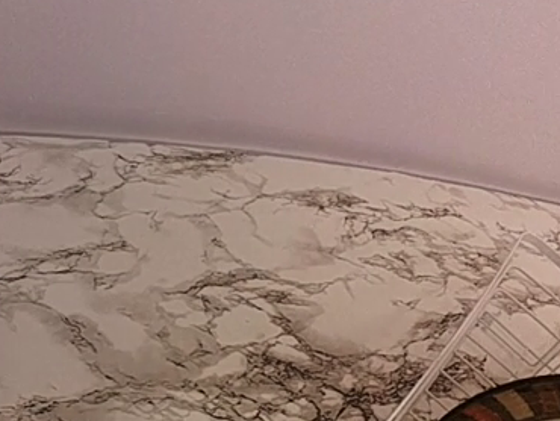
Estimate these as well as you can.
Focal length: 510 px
From where the picture was taken, pixel 465,362 is about 456 millimetres away.
Straight-line distance, pixel 203,367 to pixel 250,158: 284 millimetres.
The camera is separated from pixel 261,330 by 418 millimetres.
Pixel 23,168 is at a depth of 481 millimetres.
The distance from the camera to pixel 262,52 is 538 millimetres.
In the depth comparison of pixel 26,170 and pixel 250,158, the closer one is pixel 26,170.
